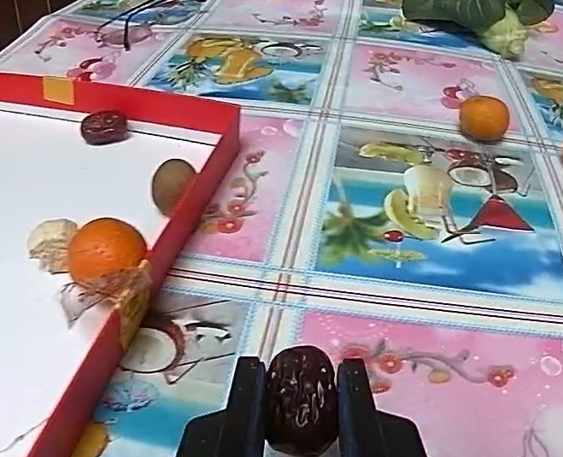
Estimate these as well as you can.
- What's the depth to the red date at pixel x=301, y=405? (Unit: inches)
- 4.4 inches
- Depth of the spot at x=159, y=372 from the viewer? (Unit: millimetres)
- 188 millimetres
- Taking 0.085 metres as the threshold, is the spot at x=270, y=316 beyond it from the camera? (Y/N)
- Y
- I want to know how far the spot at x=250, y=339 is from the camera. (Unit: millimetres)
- 201 millimetres
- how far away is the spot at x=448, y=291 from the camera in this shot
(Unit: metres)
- 0.220 metres
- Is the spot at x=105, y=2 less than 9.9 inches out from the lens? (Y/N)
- N
